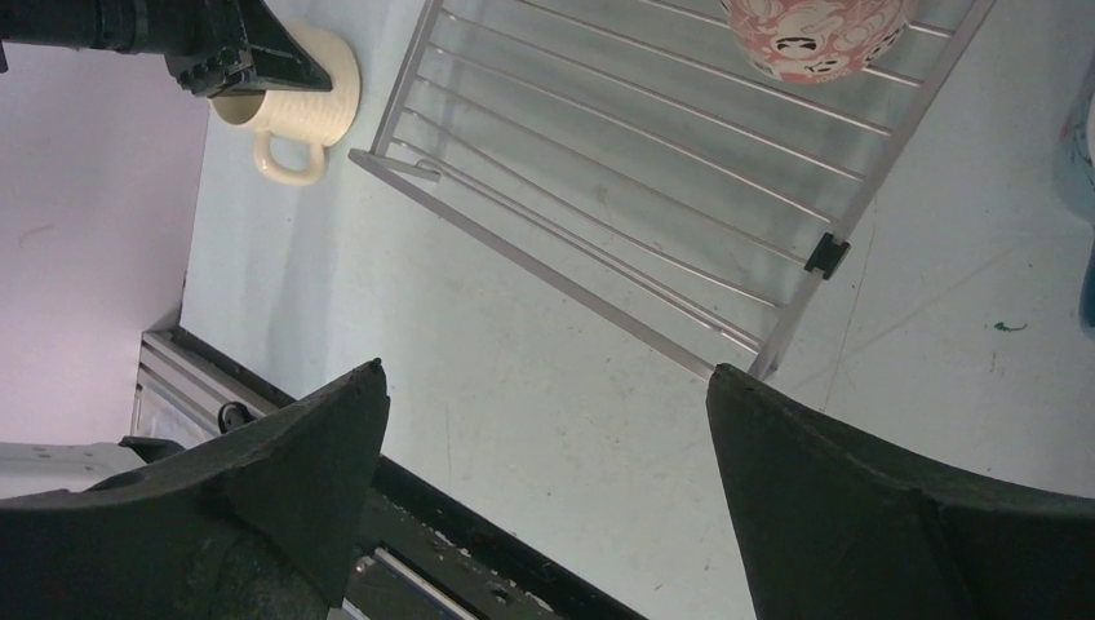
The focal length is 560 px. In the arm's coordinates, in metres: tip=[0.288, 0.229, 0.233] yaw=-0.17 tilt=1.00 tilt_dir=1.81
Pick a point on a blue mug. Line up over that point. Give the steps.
Blue mug: at (1065, 177)
Going straight down, the gripper lands at: (737, 334)
Offset right in the image: about 0.152 m
Offset up in the image: about 0.080 m
Image right, in the arm's axes = (cos(yaw), sin(yaw)) = (cos(-0.17), sin(-0.17)) = (0.986, -0.169)
Image up, in the arm's axes = (-sin(yaw), cos(yaw)) = (0.169, 0.986)
Move = offset right * image right + offset up * image up = 0.152 * (0.986, -0.169) + 0.080 * (0.169, 0.986) = (0.163, 0.053) m
Target = tip + move = (0.288, 0.229) + (0.163, 0.053) = (0.451, 0.282) m
Length of the move = sqrt(0.163^2 + 0.053^2) = 0.171 m
Lined up to begin with (within 0.02 m)? 0.171 >= 0.02, so no
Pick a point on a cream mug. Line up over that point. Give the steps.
Cream mug: at (295, 115)
Going straight down, the gripper lands at: (737, 334)
Offset right in the image: about -0.336 m
Offset up in the image: about 0.172 m
Image right, in the arm's axes = (cos(yaw), sin(yaw)) = (cos(-0.17), sin(-0.17)) = (0.986, -0.169)
Image up, in the arm's axes = (-sin(yaw), cos(yaw)) = (0.169, 0.986)
Move = offset right * image right + offset up * image up = -0.336 * (0.986, -0.169) + 0.172 * (0.169, 0.986) = (-0.302, 0.226) m
Target = tip + move = (0.288, 0.229) + (-0.302, 0.226) = (-0.014, 0.455) m
Length of the move = sqrt((-0.302)^2 + 0.226^2) = 0.377 m
Lined up to begin with (within 0.02 m)? 0.377 >= 0.02, so no
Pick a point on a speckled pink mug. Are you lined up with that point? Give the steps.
Speckled pink mug: at (811, 41)
Going straight down, the gripper lands at: (737, 334)
Offset right in the image: about 0.051 m
Offset up in the image: about 0.128 m
Image right, in the arm's axes = (cos(yaw), sin(yaw)) = (cos(-0.17), sin(-0.17)) = (0.986, -0.169)
Image up, in the arm's axes = (-sin(yaw), cos(yaw)) = (0.169, 0.986)
Move = offset right * image right + offset up * image up = 0.051 * (0.986, -0.169) + 0.128 * (0.169, 0.986) = (0.072, 0.118) m
Target = tip + move = (0.288, 0.229) + (0.072, 0.118) = (0.360, 0.347) m
Length of the move = sqrt(0.072^2 + 0.118^2) = 0.138 m
Lined up (within 0.02 m)? 0.138 >= 0.02, so no
